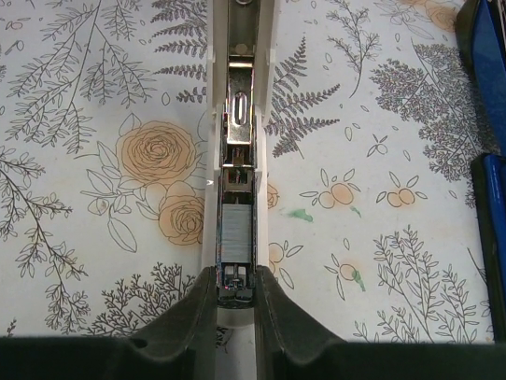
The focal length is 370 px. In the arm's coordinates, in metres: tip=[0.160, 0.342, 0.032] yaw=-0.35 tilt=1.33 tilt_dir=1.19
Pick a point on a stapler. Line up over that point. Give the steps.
Stapler: at (492, 41)
Where the gripper would land: (236, 275)
Offset right in the picture ≈ 0.156 m
Offset up in the picture ≈ 0.154 m
Picture right, in the arm's axes = (cos(yaw), sin(yaw)) = (cos(-0.35), sin(-0.35)) = (0.939, -0.343)
Picture up, in the arm's axes = (-sin(yaw), cos(yaw)) = (0.343, 0.939)
Move = offset right × picture right + offset up × picture up = 0.156 × (0.939, -0.343) + 0.154 × (0.343, 0.939) = (0.199, 0.091) m
Goal = tip + move = (0.160, 0.342) + (0.199, 0.091) = (0.359, 0.433) m
Distance to move = √(0.199² + 0.091²) = 0.219 m
Lined up to begin with (within 0.02 m)? 0.219 ≥ 0.02, so no
